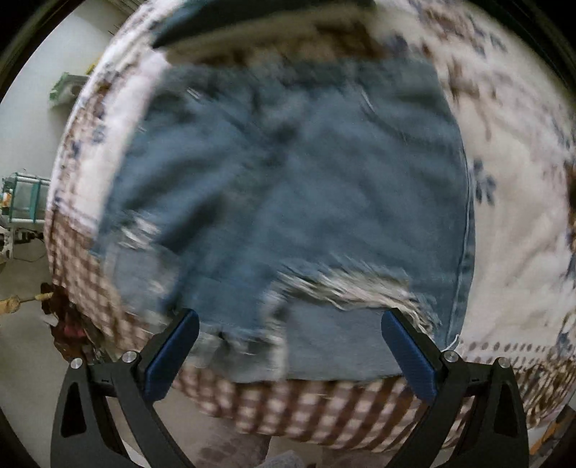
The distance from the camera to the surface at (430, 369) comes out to 5 centimeters.
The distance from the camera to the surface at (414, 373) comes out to 6 centimeters.
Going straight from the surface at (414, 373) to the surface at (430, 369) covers 1 centimeter.
